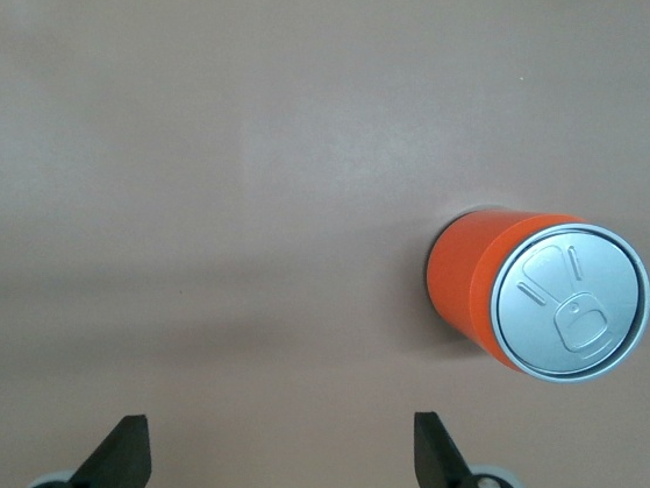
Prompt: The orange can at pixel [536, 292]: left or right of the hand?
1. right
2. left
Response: 1

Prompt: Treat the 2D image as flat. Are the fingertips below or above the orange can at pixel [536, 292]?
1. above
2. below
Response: 2

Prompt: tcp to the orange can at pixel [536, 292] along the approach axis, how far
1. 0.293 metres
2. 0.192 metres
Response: 1

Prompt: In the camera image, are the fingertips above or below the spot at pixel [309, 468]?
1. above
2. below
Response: 1

